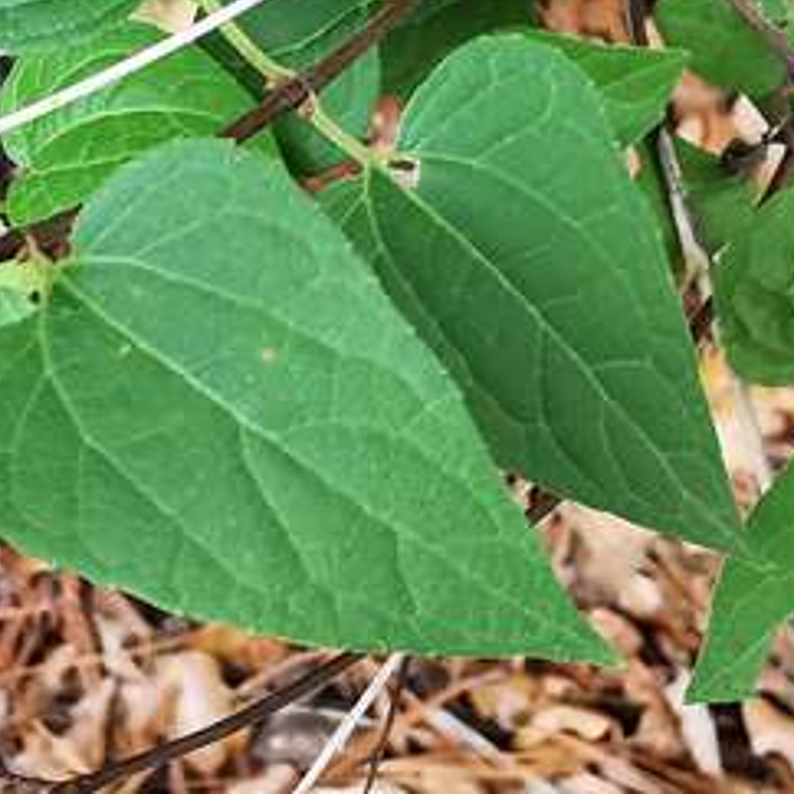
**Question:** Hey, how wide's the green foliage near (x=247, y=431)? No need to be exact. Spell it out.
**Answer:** Six centimetres.

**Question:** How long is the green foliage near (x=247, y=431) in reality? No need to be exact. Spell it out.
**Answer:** Ten centimetres.

